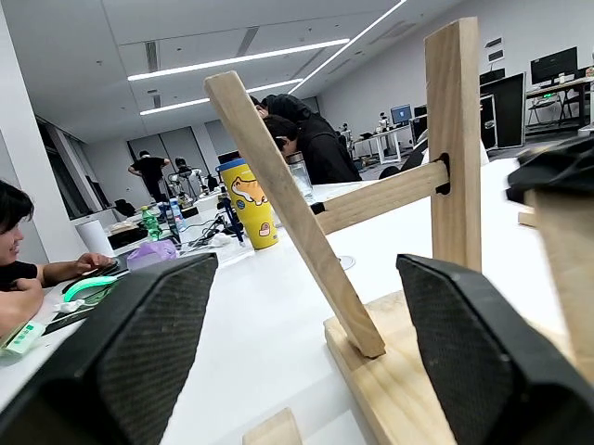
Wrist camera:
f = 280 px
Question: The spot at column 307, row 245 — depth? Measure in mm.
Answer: around 185 mm

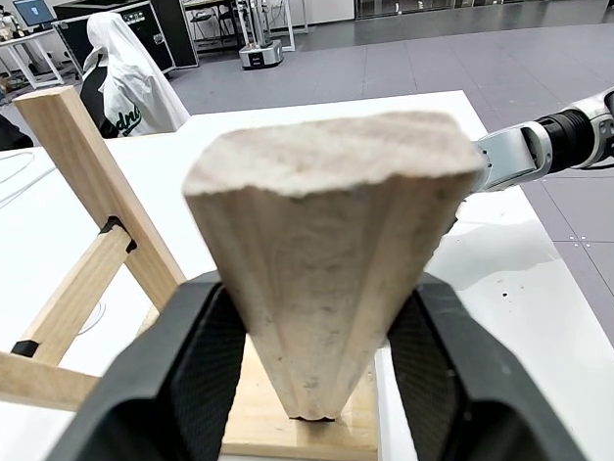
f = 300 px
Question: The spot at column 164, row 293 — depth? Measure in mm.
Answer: around 222 mm

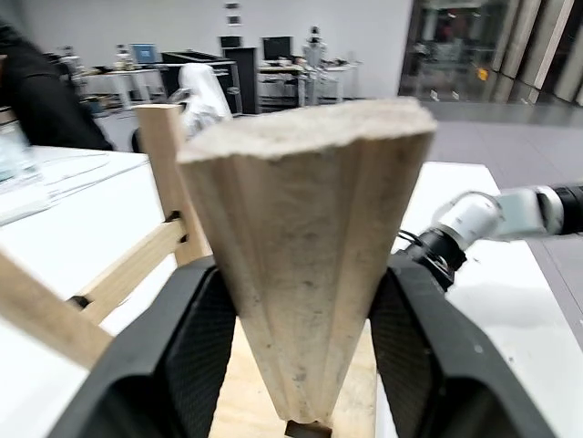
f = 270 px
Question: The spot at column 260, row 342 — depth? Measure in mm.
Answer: around 94 mm

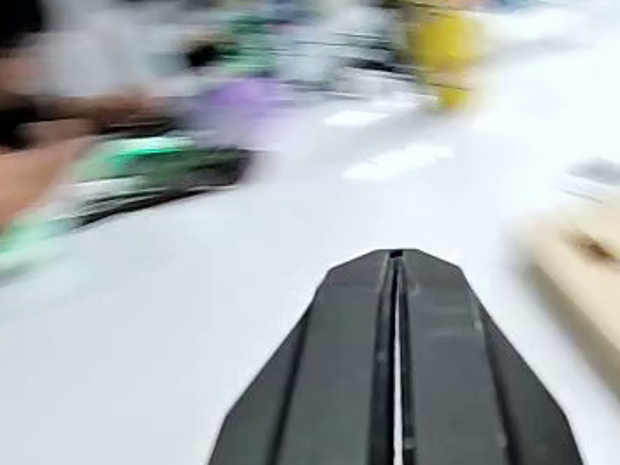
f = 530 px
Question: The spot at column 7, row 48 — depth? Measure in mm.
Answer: around 896 mm

